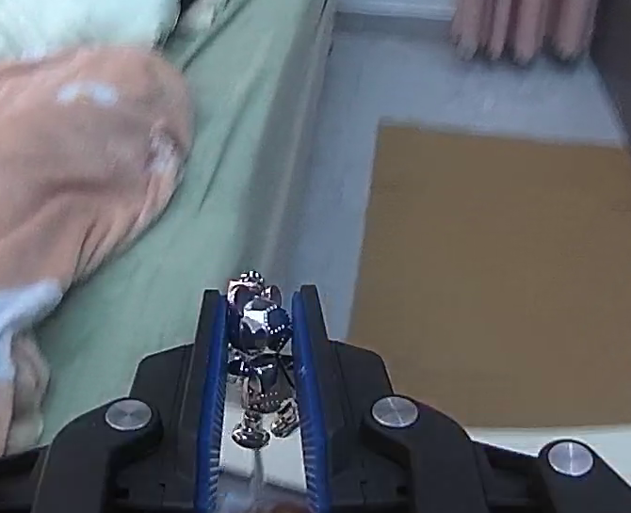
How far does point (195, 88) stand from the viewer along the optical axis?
2.521 feet

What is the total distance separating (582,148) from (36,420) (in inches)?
54.61

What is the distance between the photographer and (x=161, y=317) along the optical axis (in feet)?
1.70

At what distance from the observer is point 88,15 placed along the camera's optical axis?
745 mm

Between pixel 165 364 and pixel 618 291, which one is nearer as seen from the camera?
pixel 165 364

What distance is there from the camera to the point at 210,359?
3.77 inches

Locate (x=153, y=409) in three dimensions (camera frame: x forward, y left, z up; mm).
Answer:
(81, 23, -23)

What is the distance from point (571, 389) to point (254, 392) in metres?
0.98

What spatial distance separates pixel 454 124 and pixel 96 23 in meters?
0.98

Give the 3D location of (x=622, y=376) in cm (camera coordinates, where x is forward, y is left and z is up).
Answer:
(95.2, -56.7, -24.1)

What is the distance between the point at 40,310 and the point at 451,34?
1511mm

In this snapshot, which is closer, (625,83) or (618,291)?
(618,291)

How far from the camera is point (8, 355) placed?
0.41 metres

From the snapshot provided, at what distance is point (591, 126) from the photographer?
4.722 ft

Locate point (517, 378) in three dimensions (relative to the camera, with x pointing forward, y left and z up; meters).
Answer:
(0.969, -0.357, -0.225)

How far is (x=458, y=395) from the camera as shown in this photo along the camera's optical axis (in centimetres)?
95.4

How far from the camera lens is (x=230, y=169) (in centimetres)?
66.3

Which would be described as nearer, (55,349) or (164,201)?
(55,349)

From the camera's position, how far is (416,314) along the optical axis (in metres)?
1.07

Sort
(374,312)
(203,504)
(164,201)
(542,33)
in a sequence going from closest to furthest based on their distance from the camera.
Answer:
(203,504) → (164,201) → (374,312) → (542,33)

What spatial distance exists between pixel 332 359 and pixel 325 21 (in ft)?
4.32

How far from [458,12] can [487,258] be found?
0.81 m

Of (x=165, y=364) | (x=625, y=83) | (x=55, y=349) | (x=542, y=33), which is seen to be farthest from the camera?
(x=542, y=33)
